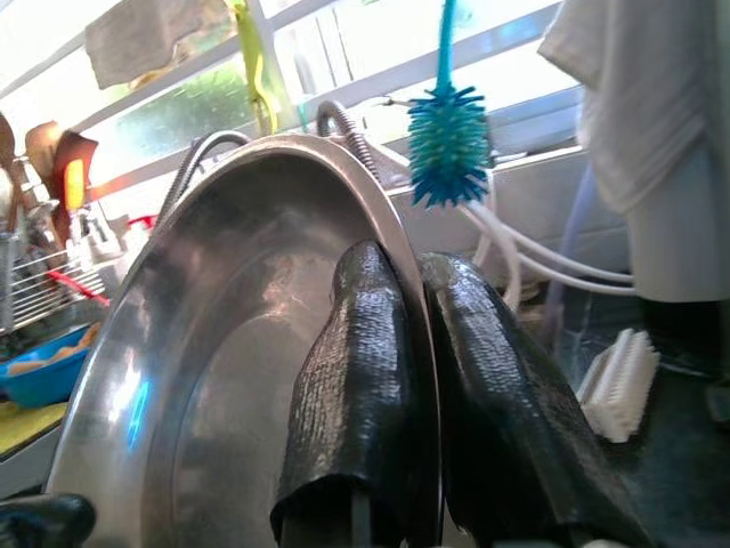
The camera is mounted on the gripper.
1. From where the camera is, is the spot at [526, 188] the more distant one compared to the spot at [99, 21]? (Y/N)
N
2. Depth-wise, which is further back, the spot at [338, 335] or the spot at [648, 164]?
spot at [648, 164]
3. Does the spot at [155, 506] appear deeper in the image than the spot at [84, 176]? (Y/N)
N
4. What's the range from the camera to the spot at [75, 180]? (in centimeters)
76.6
5. How distant is the spot at [338, 335] from the spot at [155, 506]? (in centimeters)
17.5
